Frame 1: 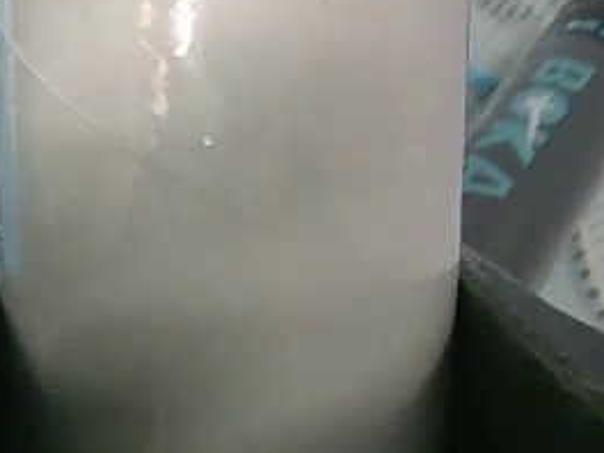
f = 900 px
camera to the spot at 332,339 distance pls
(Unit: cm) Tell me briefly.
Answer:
Depth: 10.0 cm.
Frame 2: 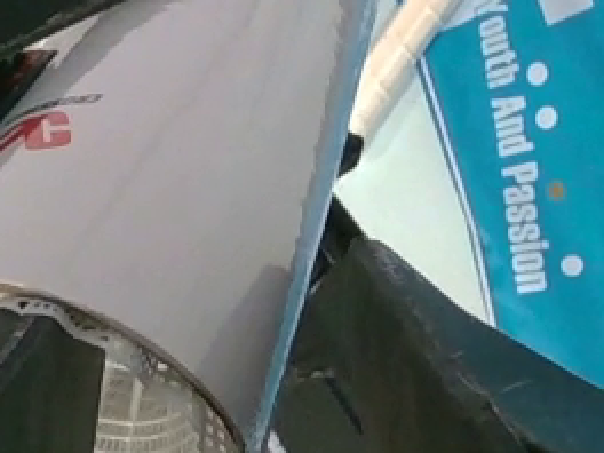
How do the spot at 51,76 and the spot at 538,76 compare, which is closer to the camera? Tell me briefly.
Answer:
The spot at 51,76, I think.
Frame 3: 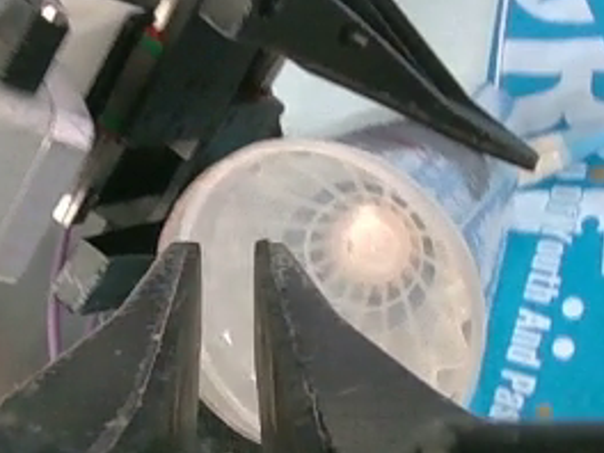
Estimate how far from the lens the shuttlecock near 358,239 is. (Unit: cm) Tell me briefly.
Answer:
Looks like 19.1 cm.
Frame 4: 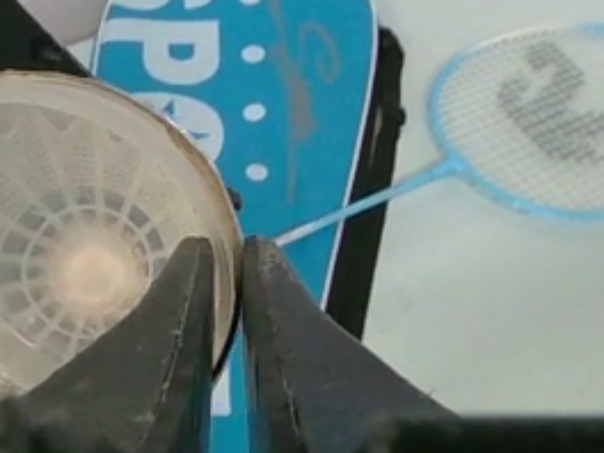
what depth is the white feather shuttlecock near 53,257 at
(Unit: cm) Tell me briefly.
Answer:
14.9 cm.
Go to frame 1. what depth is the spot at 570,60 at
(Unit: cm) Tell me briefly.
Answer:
42.5 cm or so.
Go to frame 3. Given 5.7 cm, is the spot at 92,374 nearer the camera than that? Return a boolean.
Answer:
False
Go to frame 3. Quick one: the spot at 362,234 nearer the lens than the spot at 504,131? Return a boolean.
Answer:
True
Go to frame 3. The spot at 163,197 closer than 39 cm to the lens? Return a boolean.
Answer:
True
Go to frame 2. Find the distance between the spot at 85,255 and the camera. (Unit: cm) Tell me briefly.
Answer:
Depth: 12.2 cm.
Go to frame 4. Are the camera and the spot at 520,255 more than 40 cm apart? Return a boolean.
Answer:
True
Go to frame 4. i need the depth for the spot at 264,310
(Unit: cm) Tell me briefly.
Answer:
Roughly 10.9 cm.
